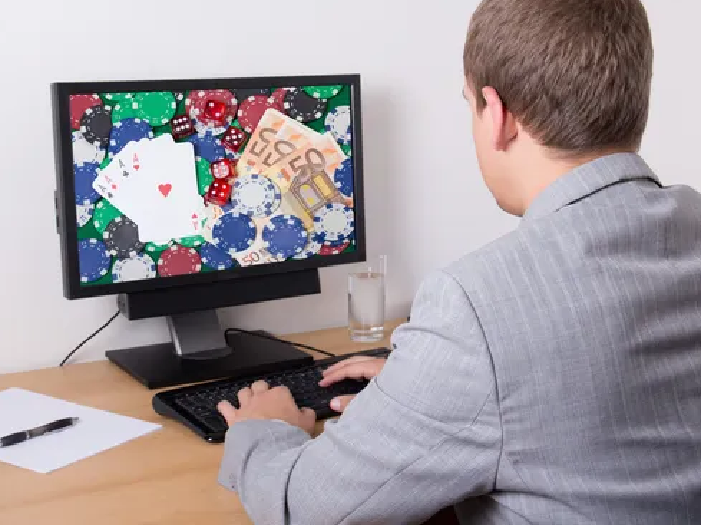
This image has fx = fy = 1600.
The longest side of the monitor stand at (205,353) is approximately one foot.
